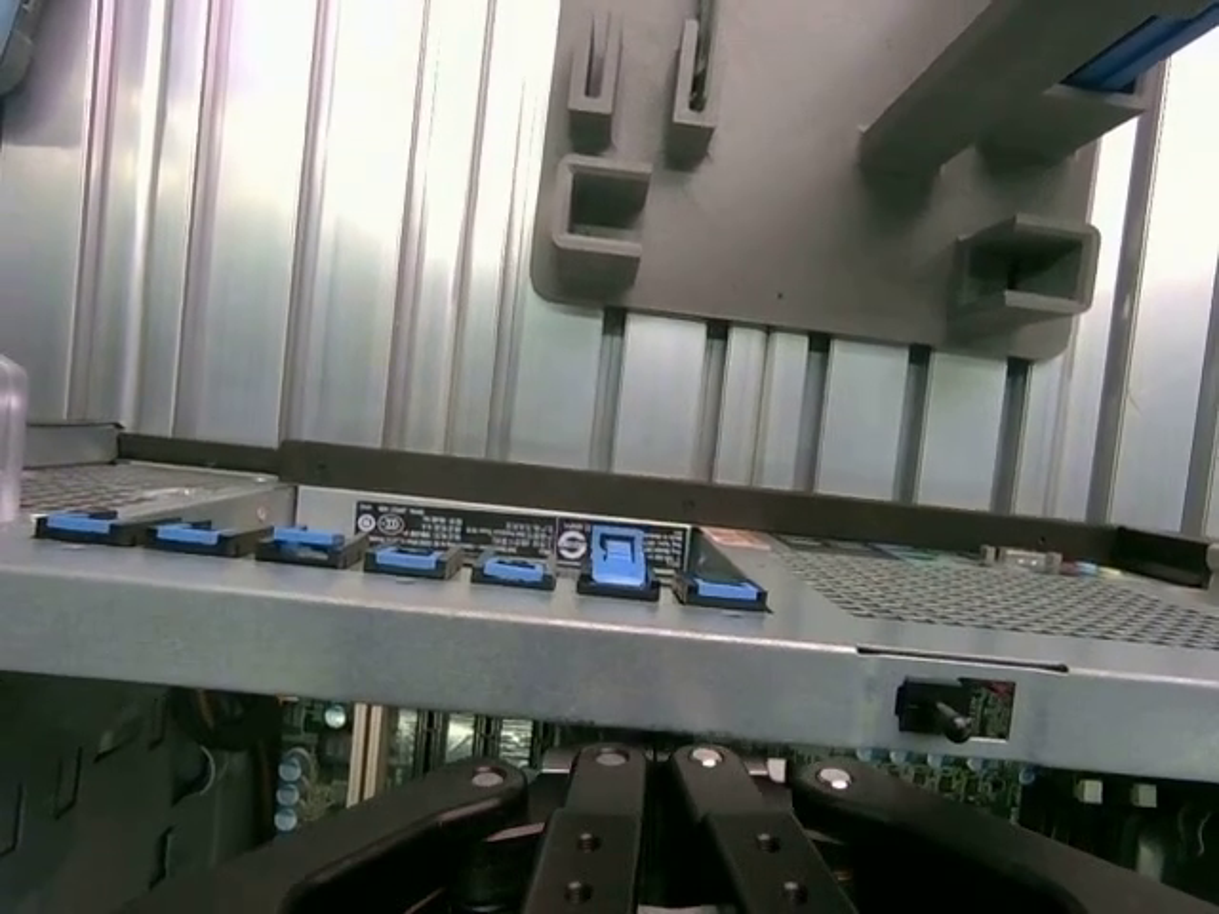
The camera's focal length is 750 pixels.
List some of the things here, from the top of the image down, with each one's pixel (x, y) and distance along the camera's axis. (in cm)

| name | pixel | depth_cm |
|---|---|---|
| blue and black clip | [1117, 69] | 23.8 |
| gray plastic tool holder | [879, 170] | 28.4 |
| blue and black clip | [71, 526] | 13.9 |
| blue and black clip | [189, 537] | 14.0 |
| blue and black clip | [301, 545] | 14.1 |
| blue and black clip | [439, 564] | 14.1 |
| blue and black clip | [616, 566] | 15.2 |
| blue and black clip | [492, 568] | 14.3 |
| blue and black clip | [694, 589] | 14.2 |
| green circuit board | [313, 766] | 27.0 |
| green circuit board | [997, 787] | 27.8 |

